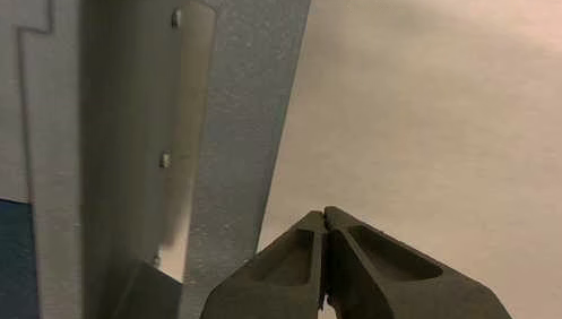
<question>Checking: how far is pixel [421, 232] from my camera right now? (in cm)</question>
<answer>I'd estimate 20.5 cm.</answer>
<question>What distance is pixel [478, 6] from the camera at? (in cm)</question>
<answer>That's 15.8 cm.</answer>
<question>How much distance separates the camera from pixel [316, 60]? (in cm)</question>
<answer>About 17.1 cm from the camera.</answer>
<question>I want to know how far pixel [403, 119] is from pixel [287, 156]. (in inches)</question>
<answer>Looks like 1.8 in.</answer>
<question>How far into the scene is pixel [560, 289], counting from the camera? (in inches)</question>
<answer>Estimated at 8.5 in.</answer>
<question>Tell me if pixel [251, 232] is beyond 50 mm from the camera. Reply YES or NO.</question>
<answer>YES</answer>
